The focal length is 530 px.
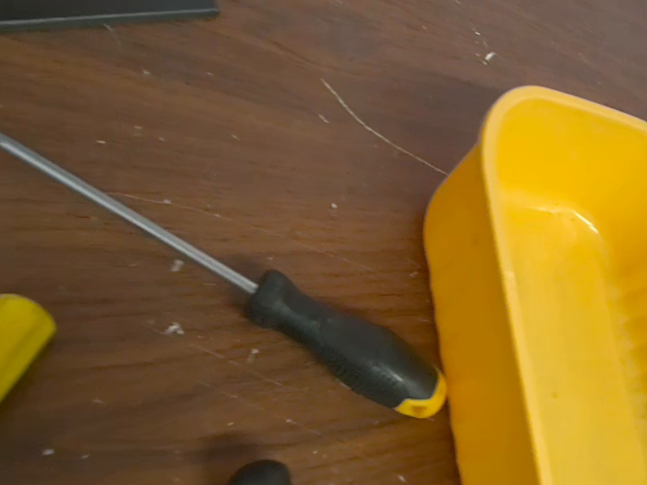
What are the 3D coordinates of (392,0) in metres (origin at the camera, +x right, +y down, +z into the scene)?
(0.042, -0.126, 0.317)

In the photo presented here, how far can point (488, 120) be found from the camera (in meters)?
0.22

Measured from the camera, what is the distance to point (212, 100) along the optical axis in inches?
9.59

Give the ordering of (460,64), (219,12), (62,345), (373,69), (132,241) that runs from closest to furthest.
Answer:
(62,345) → (132,241) → (219,12) → (373,69) → (460,64)

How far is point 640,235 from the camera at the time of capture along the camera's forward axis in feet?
0.98

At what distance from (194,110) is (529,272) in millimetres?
186

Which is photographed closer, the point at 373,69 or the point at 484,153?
the point at 484,153

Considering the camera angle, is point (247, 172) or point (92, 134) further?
point (247, 172)

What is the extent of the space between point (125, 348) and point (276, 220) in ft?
0.26

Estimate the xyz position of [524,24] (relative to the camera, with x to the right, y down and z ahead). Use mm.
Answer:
(140, -137, 366)

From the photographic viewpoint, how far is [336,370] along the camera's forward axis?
0.677ft

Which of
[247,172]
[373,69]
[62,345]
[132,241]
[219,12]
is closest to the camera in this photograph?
[62,345]

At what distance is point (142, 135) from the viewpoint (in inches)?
8.85

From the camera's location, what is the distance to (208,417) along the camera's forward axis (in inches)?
7.62

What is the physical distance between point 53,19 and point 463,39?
0.715ft

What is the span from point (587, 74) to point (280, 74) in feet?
0.80

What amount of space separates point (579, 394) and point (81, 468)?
0.24 metres

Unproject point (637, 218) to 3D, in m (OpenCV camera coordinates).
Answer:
(0.189, -0.013, 0.298)

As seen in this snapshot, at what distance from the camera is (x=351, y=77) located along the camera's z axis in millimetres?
282

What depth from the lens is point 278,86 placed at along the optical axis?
261mm

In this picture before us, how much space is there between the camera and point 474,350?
0.678ft

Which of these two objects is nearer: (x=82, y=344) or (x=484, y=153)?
(x=82, y=344)

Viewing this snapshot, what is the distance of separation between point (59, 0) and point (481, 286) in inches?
7.55
